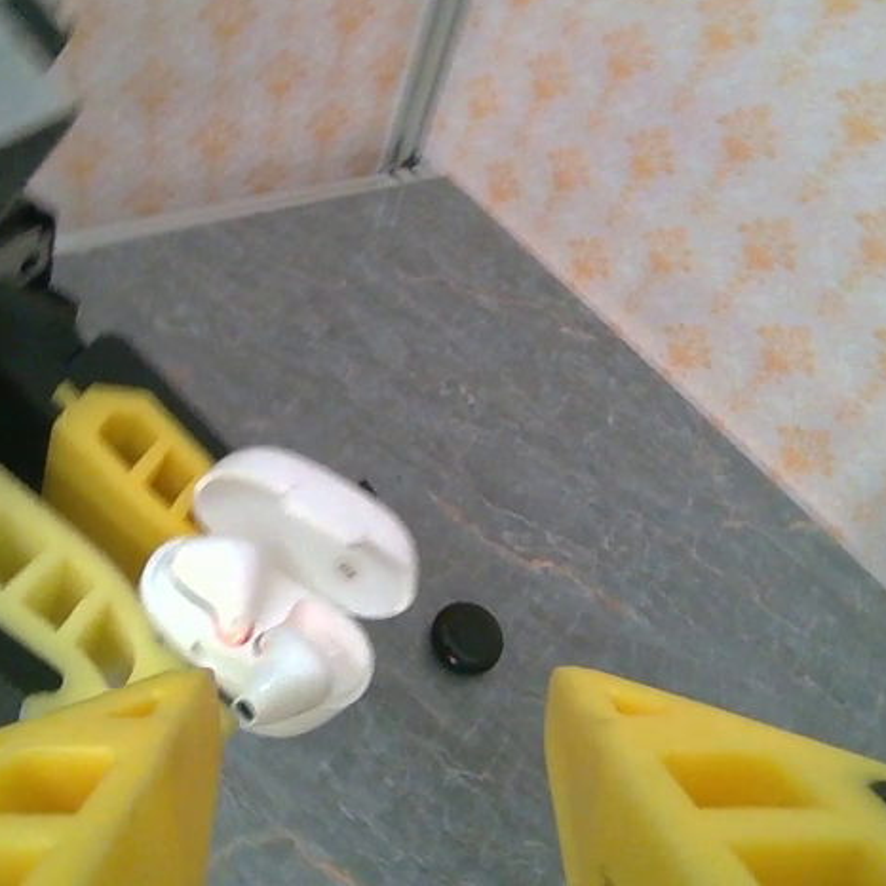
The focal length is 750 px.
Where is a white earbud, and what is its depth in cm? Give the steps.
Location: (289, 681)
Endpoints: (237, 695), (320, 654)
Size in the image = sqrt((320 - 237)^2 + (695 - 654)^2) = 93 px
Real size ≈ 1.6 cm
Distance = focal length * real size / size in the image = 750 * 1.6 / 93 = 12.9 cm
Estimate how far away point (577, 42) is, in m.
0.723
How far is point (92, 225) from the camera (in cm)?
75.7
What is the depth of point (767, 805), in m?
0.070
